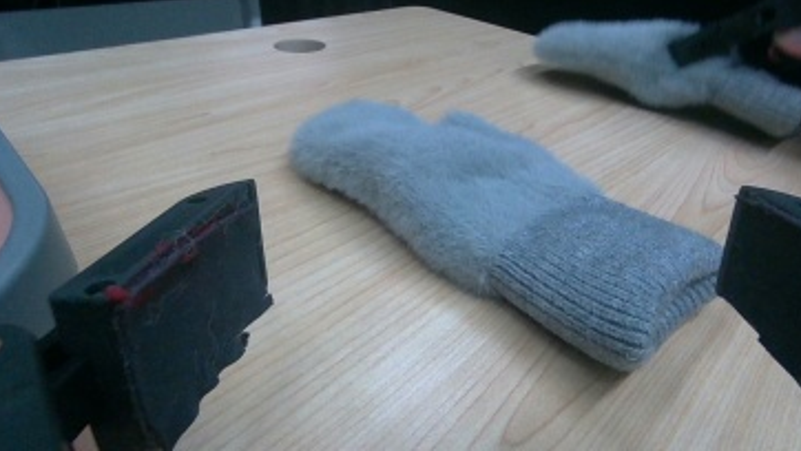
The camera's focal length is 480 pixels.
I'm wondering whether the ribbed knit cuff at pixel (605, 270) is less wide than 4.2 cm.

No

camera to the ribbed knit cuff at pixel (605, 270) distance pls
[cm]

Roughly 16.5 cm

